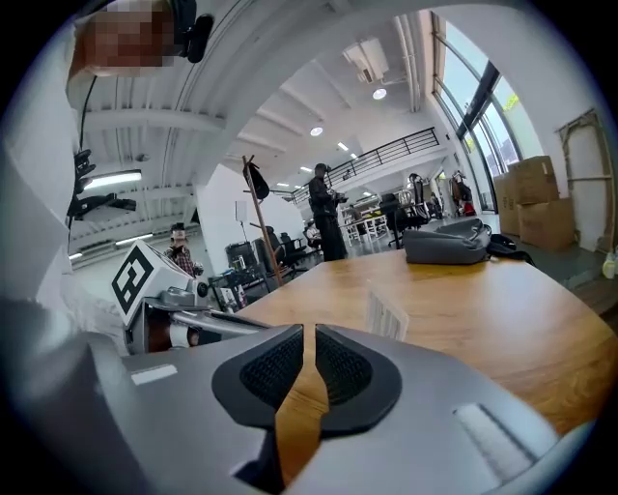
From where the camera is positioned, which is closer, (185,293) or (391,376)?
(391,376)

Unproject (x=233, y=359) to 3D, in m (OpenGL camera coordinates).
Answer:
(-0.036, -0.050, -0.055)

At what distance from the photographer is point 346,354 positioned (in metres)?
0.071

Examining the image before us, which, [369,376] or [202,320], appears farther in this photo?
[202,320]

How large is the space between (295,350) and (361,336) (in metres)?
0.047

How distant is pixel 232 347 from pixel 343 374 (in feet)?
0.216

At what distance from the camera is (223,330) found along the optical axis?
0.101m

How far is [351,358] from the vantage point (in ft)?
0.223

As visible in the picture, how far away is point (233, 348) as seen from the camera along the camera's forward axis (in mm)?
62

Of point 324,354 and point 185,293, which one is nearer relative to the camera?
point 324,354

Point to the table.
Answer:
[444,309]

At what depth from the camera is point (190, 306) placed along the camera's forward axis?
0.406 ft

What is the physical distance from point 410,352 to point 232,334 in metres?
0.123

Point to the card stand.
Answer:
[389,312]

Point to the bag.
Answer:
(446,242)

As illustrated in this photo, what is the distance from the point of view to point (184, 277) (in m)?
0.145

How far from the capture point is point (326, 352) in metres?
0.088

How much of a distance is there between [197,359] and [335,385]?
8.5 centimetres

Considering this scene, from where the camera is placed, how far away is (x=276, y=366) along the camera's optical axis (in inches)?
2.92

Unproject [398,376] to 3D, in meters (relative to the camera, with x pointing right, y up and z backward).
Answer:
(0.035, -0.049, -0.042)
